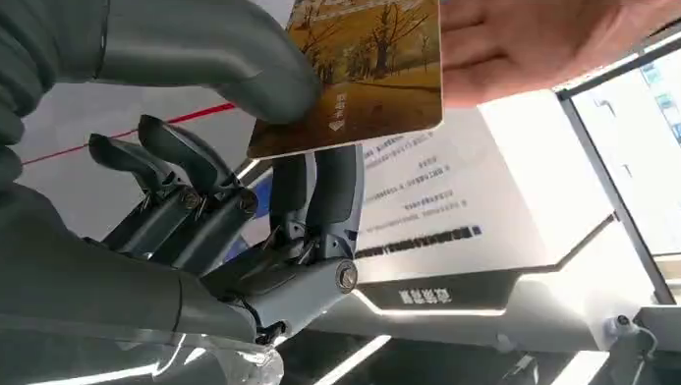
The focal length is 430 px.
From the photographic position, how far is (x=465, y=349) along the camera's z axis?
4373 millimetres

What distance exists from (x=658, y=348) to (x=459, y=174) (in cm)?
187.0

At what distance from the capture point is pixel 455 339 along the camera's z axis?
4186mm

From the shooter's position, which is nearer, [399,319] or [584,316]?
[584,316]

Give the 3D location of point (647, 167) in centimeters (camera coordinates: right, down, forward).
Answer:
(251.4, -20.9, 363.9)

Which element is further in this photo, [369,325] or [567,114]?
[369,325]

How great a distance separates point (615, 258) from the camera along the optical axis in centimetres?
345.2

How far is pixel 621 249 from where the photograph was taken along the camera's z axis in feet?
11.593

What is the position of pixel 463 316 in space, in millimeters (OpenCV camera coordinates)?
(1108, 1129, 3971)

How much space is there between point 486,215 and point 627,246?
4.166 ft

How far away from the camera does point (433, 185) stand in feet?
11.829

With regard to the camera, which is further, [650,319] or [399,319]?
[399,319]

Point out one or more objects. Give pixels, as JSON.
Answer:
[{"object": "hotel key card", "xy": [357, 60]}]

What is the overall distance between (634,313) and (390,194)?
208.9 cm

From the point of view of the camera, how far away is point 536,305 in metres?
3.304

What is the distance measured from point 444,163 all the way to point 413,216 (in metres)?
0.704

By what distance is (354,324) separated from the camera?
5667 millimetres

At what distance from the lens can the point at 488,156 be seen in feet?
10.196
